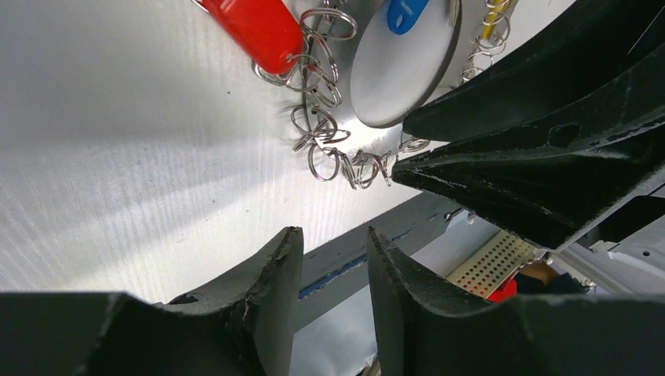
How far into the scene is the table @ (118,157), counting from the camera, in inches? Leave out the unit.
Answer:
4.8
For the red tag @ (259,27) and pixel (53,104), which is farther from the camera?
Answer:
red tag @ (259,27)
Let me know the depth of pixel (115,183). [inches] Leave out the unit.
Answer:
5.0
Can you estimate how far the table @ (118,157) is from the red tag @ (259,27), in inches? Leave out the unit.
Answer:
2.7
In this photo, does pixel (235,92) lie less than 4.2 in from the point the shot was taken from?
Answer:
no
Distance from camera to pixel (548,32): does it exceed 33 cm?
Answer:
no
